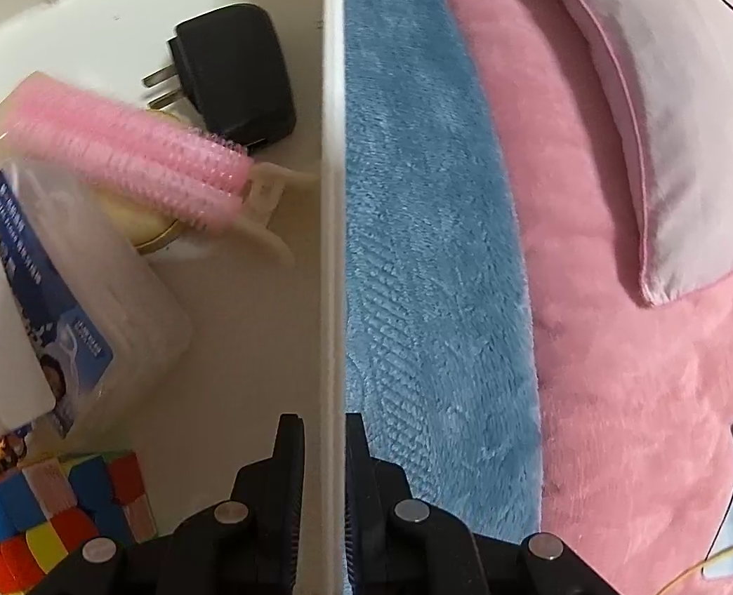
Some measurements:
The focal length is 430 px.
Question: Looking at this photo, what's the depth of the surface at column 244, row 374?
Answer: 0.145 m, roughly.

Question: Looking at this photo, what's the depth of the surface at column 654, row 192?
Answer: 0.255 m, roughly.

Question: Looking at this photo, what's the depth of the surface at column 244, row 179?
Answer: 0.121 m, roughly.

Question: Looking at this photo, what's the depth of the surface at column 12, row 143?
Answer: 0.109 m, roughly.

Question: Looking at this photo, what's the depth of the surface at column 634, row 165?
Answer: 0.270 m, roughly.

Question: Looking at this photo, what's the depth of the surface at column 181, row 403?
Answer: 0.144 m, roughly.

